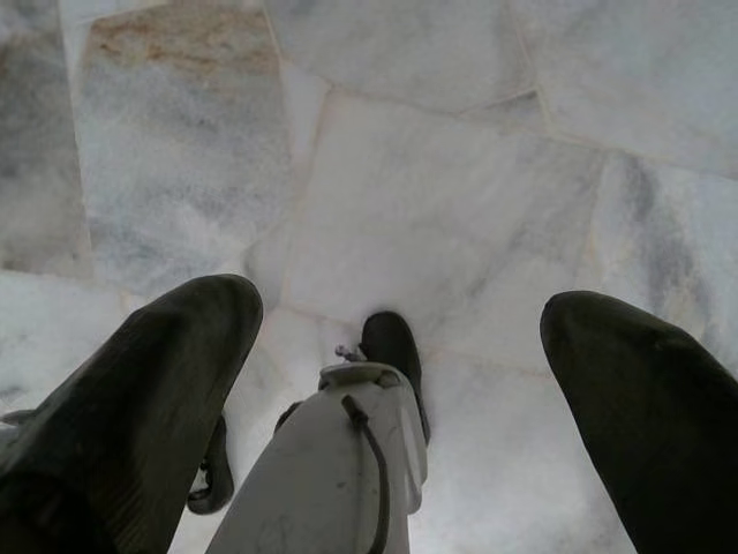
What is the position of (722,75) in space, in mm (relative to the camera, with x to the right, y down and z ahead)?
(464, -258, 591)

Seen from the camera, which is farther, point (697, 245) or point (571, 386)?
point (697, 245)

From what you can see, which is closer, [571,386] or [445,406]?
[571,386]

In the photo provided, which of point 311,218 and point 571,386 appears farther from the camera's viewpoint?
point 311,218

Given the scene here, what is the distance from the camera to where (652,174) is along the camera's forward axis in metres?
0.60

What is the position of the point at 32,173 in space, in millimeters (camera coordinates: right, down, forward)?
(-494, -150, 682)

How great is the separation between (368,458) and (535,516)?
537 millimetres

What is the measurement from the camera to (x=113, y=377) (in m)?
0.06

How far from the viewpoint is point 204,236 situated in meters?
0.66

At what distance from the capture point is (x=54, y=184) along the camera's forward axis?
0.68m

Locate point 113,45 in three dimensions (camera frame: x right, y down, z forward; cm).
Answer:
(-36.8, -33.5, 66.9)

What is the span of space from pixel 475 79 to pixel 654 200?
0.29 metres

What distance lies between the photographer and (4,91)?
68.7 cm

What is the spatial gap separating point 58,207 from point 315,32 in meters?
0.45

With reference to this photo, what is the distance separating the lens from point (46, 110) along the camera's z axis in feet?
2.23

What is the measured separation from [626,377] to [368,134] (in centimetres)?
59.8

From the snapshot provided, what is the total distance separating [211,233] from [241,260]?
0.191 feet

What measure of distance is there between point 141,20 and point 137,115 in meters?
0.14

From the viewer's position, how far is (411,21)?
625 millimetres

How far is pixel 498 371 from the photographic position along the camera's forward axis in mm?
623

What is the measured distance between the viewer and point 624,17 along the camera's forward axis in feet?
1.97
